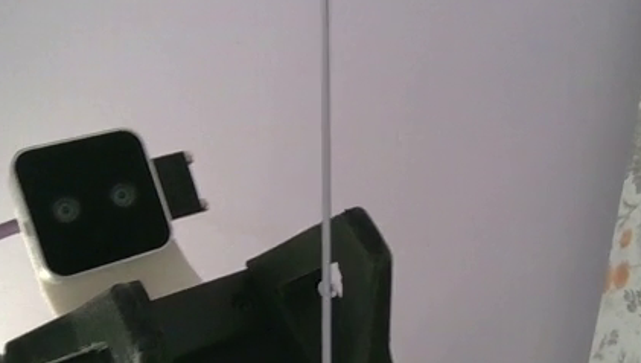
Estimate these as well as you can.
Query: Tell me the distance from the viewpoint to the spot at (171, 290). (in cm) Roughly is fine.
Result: Along the camera's viewing axis, the spot at (171, 290) is 21 centimeters out.
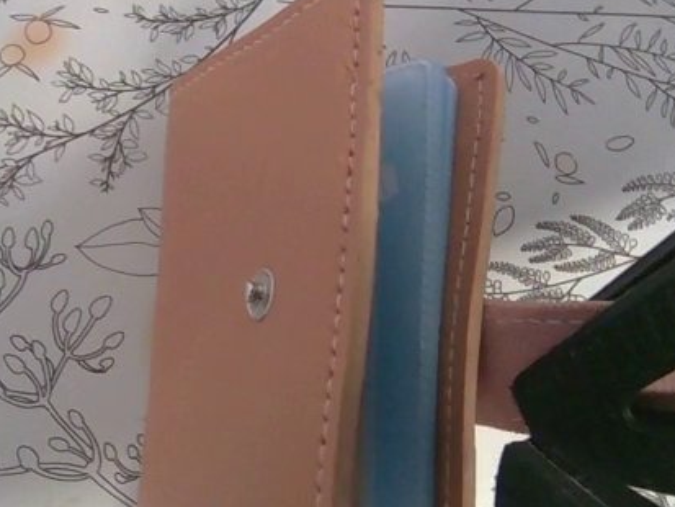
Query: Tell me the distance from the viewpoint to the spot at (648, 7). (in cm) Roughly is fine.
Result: Along the camera's viewing axis, the spot at (648, 7) is 21 centimeters out.
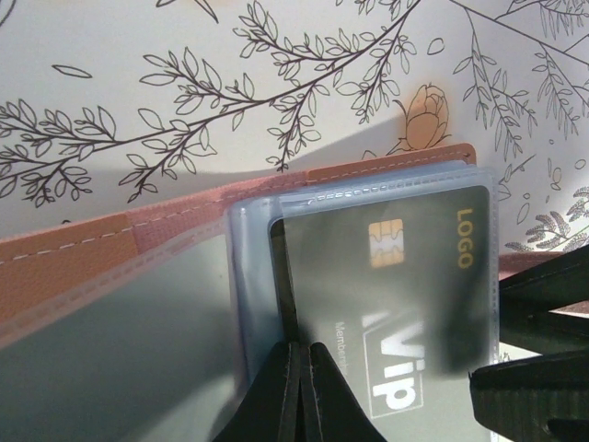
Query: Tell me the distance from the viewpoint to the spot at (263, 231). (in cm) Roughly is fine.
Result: Along the camera's viewing axis, the spot at (263, 231) is 9 centimeters out.
